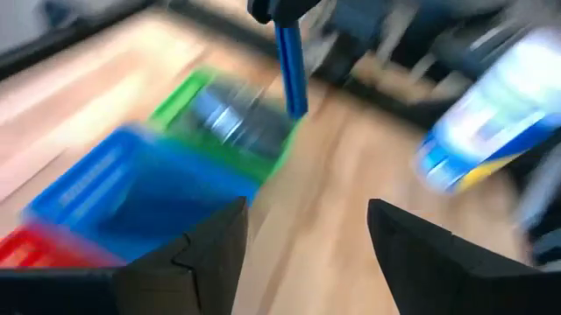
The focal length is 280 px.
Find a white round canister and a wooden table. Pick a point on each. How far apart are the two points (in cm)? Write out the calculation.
White round canister: at (495, 110), depth ≈ 34.8 cm
Wooden table: at (341, 218), depth ≈ 37.4 cm
Gap in the image plane ≈ 23.3 cm
Depth gap = 37.4 − 34.8 = 2.6 cm
Distance = √(gap in the image plane² + depth gap²) = √(23.3² + 2.6²) = 23.4 cm
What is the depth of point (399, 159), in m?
0.488
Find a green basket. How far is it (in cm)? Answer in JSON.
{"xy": [179, 100], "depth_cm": 35.2}
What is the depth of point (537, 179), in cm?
45.8
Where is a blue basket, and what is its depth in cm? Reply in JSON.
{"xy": [114, 189], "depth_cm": 29.8}
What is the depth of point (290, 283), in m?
0.302
